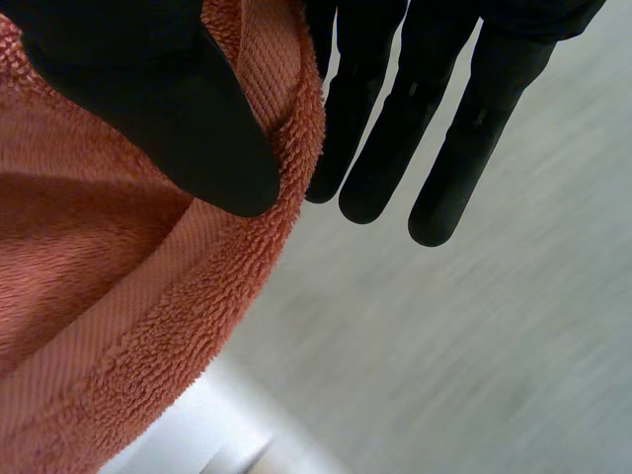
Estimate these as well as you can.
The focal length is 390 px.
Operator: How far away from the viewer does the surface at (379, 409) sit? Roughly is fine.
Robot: The picture puts the surface at (379, 409) at a depth of 55 cm.
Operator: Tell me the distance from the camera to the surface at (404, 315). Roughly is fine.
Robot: In this image, the depth of the surface at (404, 315) is roughly 55 cm.
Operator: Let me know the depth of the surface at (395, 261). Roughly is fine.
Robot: The surface at (395, 261) lies at roughly 55 cm from the camera.
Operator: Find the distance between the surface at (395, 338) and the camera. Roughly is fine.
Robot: The camera is separated from the surface at (395, 338) by 55 cm.
